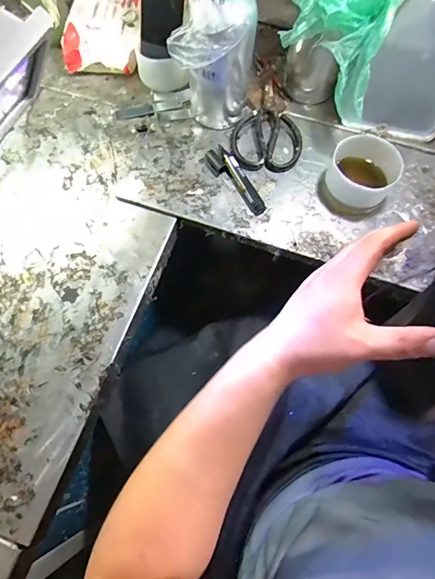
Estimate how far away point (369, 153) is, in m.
0.491
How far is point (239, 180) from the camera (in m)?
0.541
